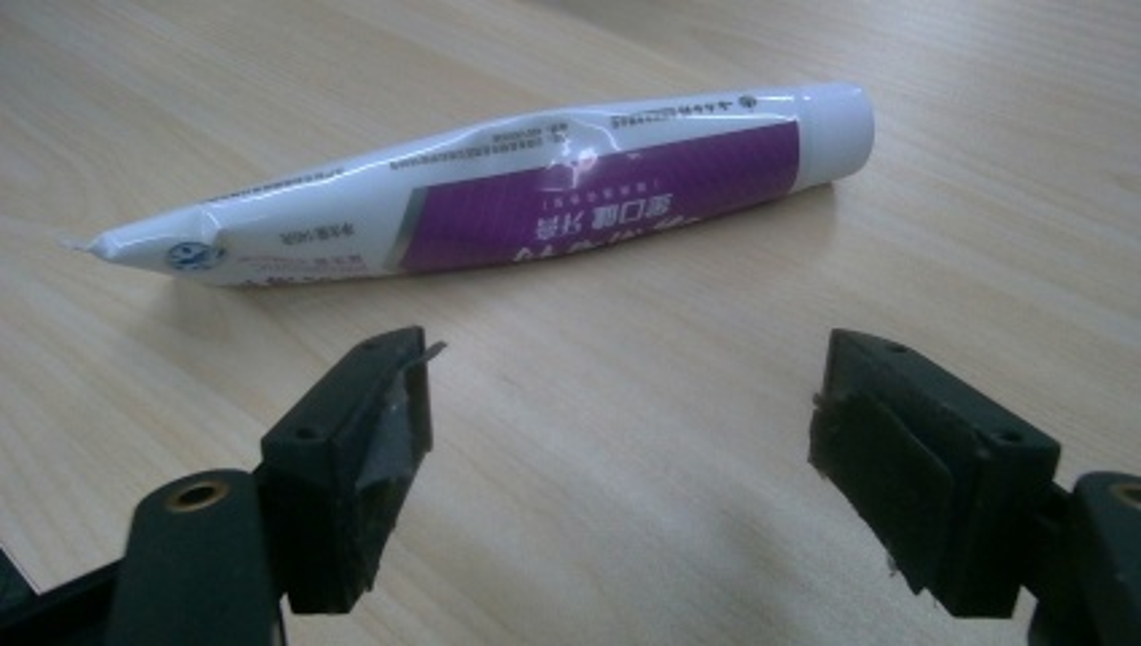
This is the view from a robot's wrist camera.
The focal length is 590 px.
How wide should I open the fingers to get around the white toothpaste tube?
Roughly 3.4 cm.
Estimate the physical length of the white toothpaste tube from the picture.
Approximately 19.0 cm.
